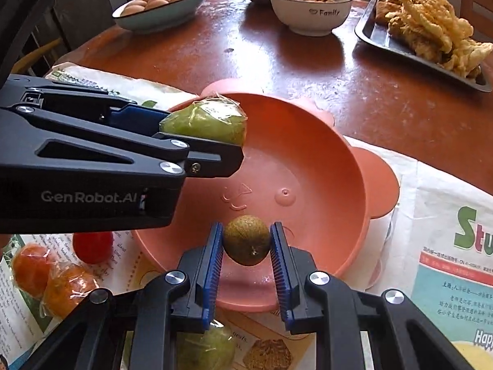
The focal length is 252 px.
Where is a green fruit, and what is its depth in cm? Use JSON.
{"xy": [208, 123], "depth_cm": 13.0}
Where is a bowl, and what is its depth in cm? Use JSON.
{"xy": [314, 152], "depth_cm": 15.9}
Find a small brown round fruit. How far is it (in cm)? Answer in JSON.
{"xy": [247, 241], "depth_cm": 11.0}
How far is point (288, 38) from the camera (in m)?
0.296
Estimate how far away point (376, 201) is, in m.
0.121
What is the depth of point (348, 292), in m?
0.067
